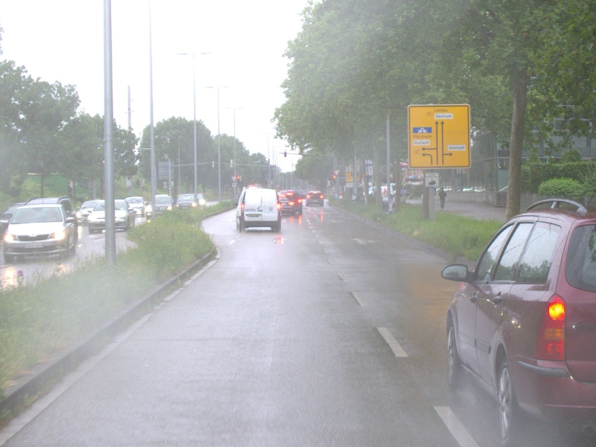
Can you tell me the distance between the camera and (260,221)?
181 feet

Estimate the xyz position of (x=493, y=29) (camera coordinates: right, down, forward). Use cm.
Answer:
(550, -541, 3701)

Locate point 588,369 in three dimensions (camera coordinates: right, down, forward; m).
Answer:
(1.46, 0.73, 6.60)

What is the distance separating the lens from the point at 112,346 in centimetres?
1324

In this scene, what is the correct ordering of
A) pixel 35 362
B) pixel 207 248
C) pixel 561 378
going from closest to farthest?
pixel 561 378 < pixel 35 362 < pixel 207 248

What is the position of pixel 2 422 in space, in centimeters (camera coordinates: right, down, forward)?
(-190, 128, 851)

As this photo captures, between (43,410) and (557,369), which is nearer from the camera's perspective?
(557,369)

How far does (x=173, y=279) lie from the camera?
21.0 m

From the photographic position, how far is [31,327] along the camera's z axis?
11.7m

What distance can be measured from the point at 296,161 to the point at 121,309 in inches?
1581

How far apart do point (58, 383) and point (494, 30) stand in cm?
2843

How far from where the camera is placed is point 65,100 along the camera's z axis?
248ft

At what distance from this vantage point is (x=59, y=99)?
248 feet

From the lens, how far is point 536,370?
270 inches

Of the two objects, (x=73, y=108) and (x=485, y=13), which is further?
(x=73, y=108)

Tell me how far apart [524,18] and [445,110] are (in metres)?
24.5

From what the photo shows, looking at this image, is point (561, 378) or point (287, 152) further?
point (287, 152)

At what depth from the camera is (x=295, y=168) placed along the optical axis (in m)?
55.4

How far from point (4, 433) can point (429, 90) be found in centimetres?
4997

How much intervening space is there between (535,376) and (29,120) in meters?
71.6

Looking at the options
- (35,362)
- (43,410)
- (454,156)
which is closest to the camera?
(43,410)

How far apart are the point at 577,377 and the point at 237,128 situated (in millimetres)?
48921

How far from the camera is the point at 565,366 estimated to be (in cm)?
664
